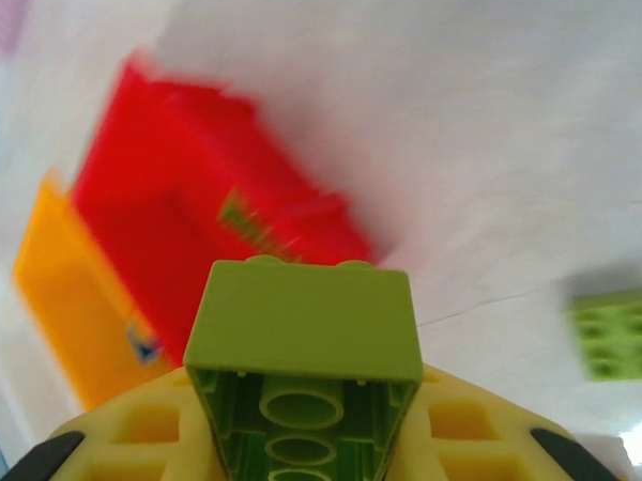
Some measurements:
To push the small green lego at pixel (609, 320) toward the gripper, which side of it should your hand go on, right or left, as seen from the camera?
Answer:
right
If the two objects switched spots, which would shift left in the camera's view, the lime-green brick at pixel (305, 366) or the small green lego at pixel (609, 320)?
Answer:
the small green lego
Suppose the small green lego at pixel (609, 320) were placed in the lime-green brick at pixel (305, 366)'s spot. Would it appear smaller in the camera image than it does now?
Answer:
no
In 'the small green lego at pixel (609, 320) is ___ the camera than the lime-green brick at pixel (305, 366)', which phrase, farther from or closer to, would make the sentence wrong?
Answer:
closer to
